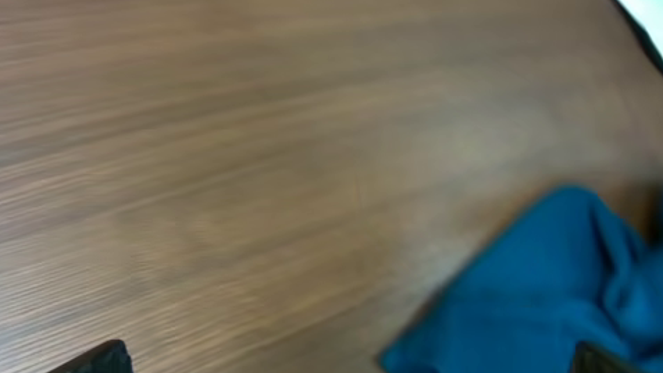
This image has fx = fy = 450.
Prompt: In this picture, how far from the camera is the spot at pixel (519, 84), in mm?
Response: about 410 millimeters

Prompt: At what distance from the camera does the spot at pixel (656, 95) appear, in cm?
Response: about 47.2 centimeters

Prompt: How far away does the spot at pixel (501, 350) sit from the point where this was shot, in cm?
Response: about 30.5 centimeters

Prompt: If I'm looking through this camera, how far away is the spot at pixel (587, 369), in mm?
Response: about 84 millimeters

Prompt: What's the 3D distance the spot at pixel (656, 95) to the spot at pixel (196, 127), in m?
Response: about 0.477 meters

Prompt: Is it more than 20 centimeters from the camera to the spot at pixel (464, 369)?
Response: yes

